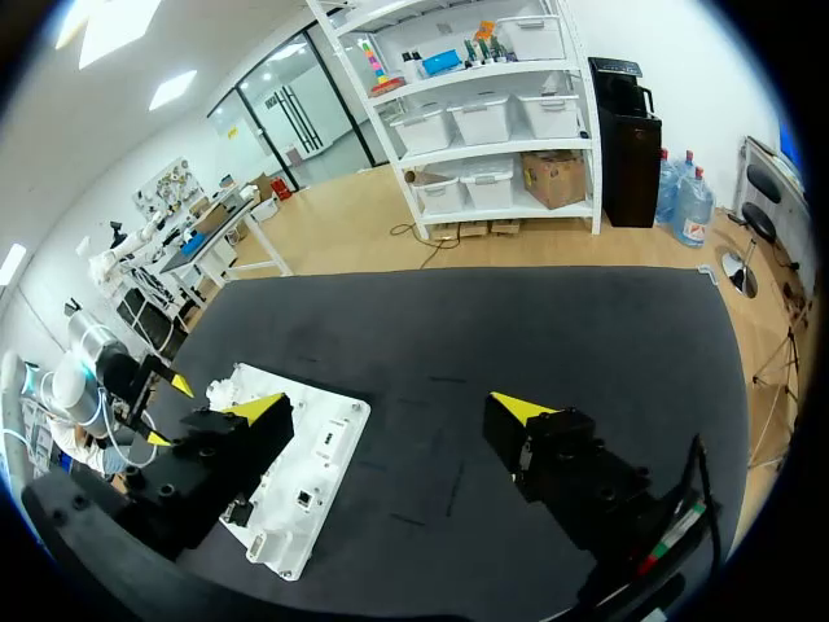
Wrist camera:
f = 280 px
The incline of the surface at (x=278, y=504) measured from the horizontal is 0 deg.
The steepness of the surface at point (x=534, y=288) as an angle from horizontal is 0 deg.
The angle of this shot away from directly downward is 45 deg.
